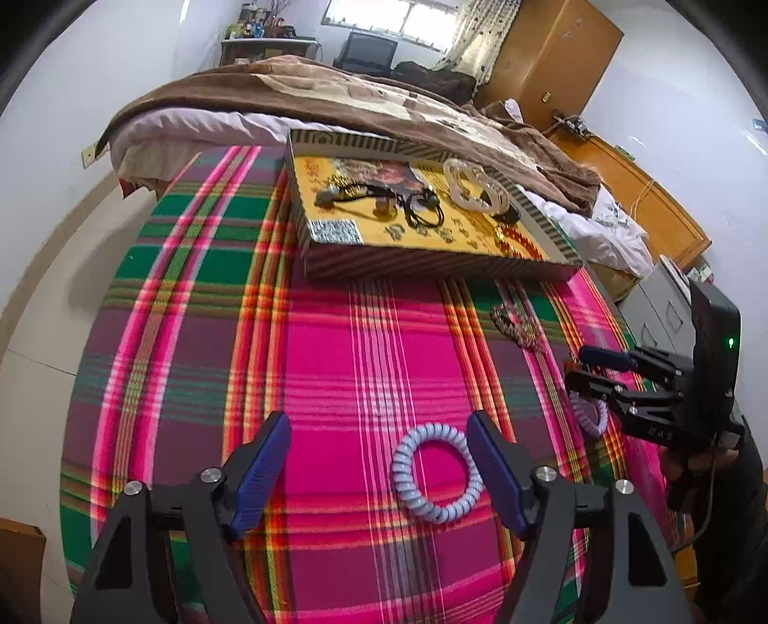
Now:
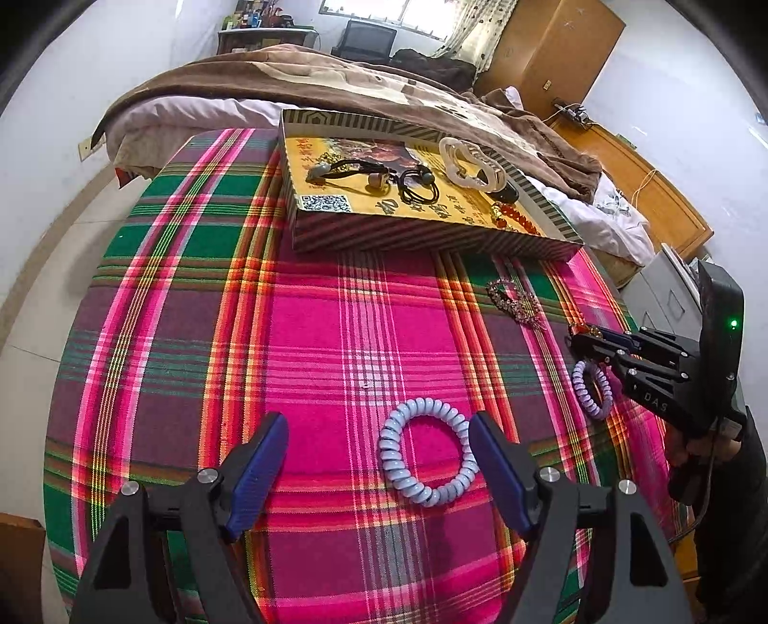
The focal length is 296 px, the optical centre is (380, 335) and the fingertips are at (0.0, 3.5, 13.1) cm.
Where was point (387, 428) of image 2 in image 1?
[399, 452]
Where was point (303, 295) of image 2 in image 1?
[317, 324]
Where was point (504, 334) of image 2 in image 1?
[507, 359]
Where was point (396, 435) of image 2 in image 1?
[407, 458]
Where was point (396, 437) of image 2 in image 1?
[407, 460]
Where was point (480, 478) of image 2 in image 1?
[485, 495]
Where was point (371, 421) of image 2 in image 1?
[384, 446]
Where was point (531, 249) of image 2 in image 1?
[532, 272]
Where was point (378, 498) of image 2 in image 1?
[392, 516]
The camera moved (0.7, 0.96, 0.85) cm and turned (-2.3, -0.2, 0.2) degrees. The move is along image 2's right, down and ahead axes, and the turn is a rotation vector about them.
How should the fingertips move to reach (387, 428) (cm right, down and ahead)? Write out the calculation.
Match in image 1: (399, 452)
Lens distortion: too large to triangulate
Depth by eye ≈ 13.5 cm
Right of the camera ≈ 0.3 cm
Down from the camera ≈ 4.4 cm
Offset = (right, down, depth) − fingertips = (0.3, 4.4, 13.5) − (0.0, 3.5, 13.1) = (0.3, 0.9, 0.4) cm
Between the fingers? yes
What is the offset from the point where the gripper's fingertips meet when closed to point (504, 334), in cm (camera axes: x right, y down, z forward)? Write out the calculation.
Match in image 1: (507, 359)
Lens distortion: small
Corrected for the turn = (507, 359) rotated by (2.3, 0.2, -0.2) degrees = (508, 347)
Disparity in y = 347 − 334 = 13 px
Pixels from centre = 347 − 335 = 12 px
Depth = (focal length × move down − pixels from centre × move ahead) ÷ disparity = (296 × 0.96 − 12 × 0.85) ÷ 13 = (284.16 − 10.2) ÷ 13 = 273.96 ÷ 13 = 21.1 cm
Right of the camera ≈ 9.4 cm
Down from the camera ≈ -0.1 cm
Offset = (right, down, depth) − fingertips = (9.4, -0.1, 21.1) − (0.0, 3.5, 13.1) = (9.4, -3.6, 8.0) cm
Between the fingers? no
